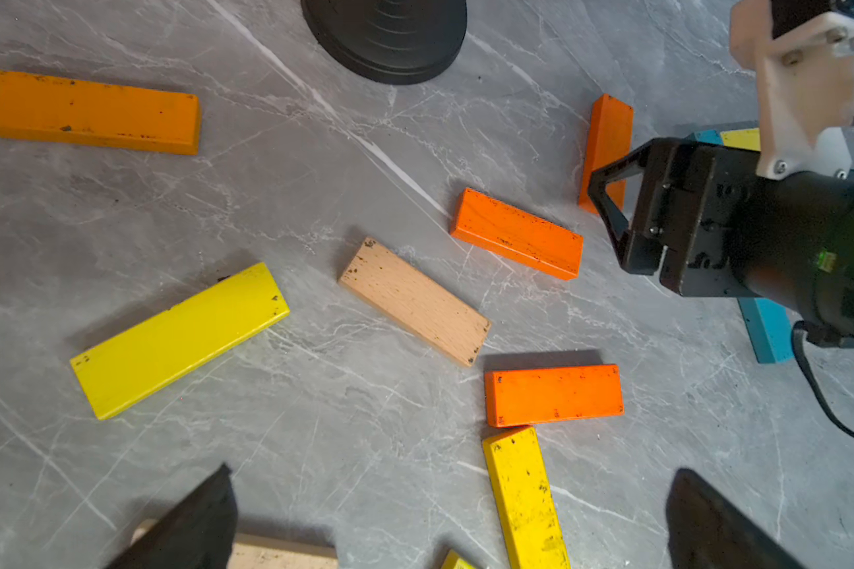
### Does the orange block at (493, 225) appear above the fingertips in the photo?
Yes

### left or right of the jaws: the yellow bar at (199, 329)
Left

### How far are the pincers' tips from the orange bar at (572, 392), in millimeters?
Around 196 millimeters

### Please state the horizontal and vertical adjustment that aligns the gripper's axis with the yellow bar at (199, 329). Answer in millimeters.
Left by 124 millimeters; down by 44 millimeters

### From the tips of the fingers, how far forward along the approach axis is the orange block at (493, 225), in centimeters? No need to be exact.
Around 20 centimeters

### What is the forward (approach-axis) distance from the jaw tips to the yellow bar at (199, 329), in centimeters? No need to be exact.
Around 11 centimeters

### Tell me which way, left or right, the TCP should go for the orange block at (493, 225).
Right

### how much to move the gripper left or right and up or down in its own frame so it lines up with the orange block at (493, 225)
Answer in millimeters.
Right by 24 millimeters; down by 30 millimeters

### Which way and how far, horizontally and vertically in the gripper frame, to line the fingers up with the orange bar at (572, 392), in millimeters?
Right by 72 millimeters; down by 113 millimeters

